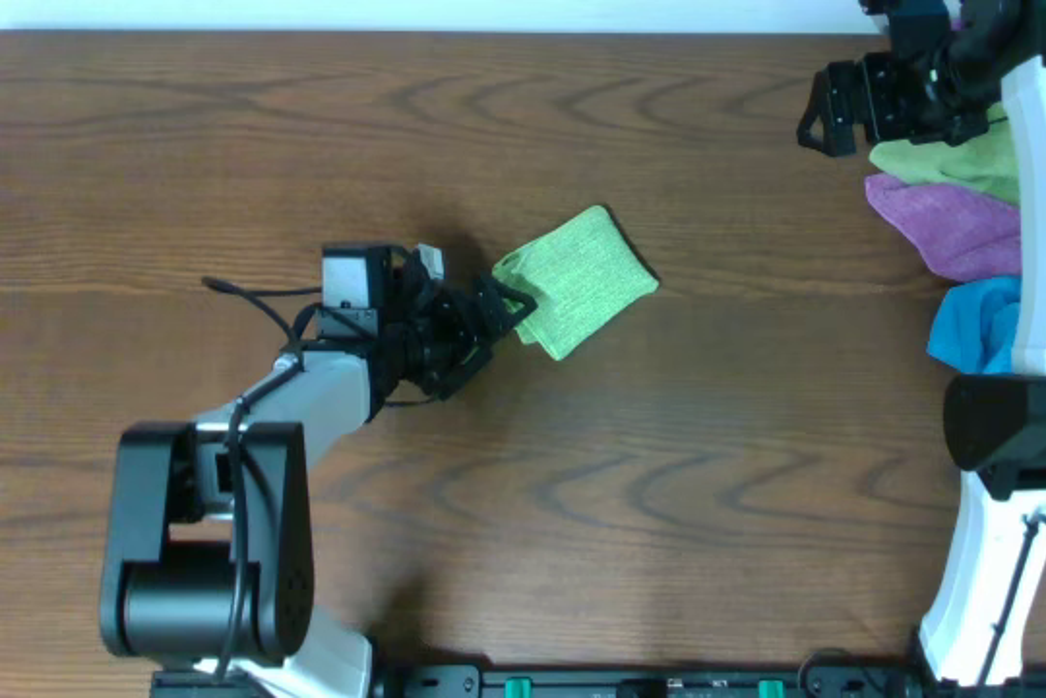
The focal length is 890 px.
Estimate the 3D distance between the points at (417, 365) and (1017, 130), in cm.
51.8
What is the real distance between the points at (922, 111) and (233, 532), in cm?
52.3
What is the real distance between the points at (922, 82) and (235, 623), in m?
0.55
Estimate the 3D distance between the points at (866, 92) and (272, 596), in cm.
51.1
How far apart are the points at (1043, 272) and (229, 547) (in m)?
0.48
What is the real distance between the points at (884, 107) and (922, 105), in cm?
2.8
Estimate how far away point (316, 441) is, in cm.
57.7
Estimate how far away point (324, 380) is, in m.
0.60
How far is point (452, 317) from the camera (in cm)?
82.0
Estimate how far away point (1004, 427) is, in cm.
51.1
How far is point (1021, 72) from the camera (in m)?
0.50
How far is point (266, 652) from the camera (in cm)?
45.9
